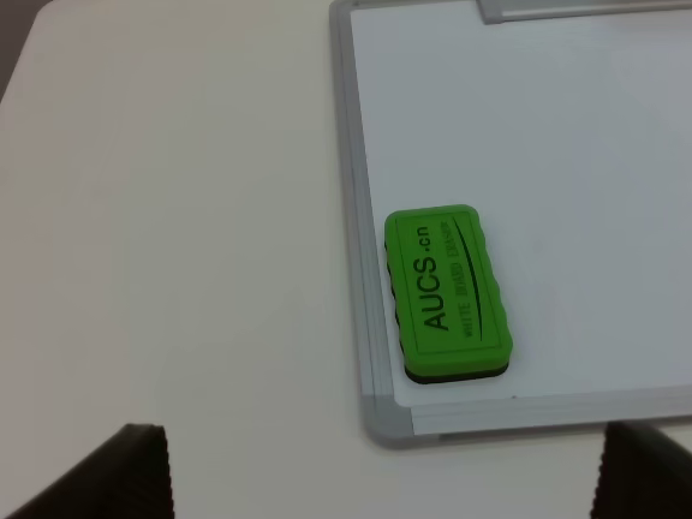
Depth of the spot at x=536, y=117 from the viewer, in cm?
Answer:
About 49.1 centimeters.
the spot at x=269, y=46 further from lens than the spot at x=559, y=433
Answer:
Yes.
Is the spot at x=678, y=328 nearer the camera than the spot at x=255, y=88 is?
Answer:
Yes.
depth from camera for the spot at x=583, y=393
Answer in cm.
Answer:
About 36.6 centimeters.
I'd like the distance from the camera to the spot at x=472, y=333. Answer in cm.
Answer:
About 36.3 centimeters.
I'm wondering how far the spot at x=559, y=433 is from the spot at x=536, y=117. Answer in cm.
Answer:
About 22.6 centimeters.
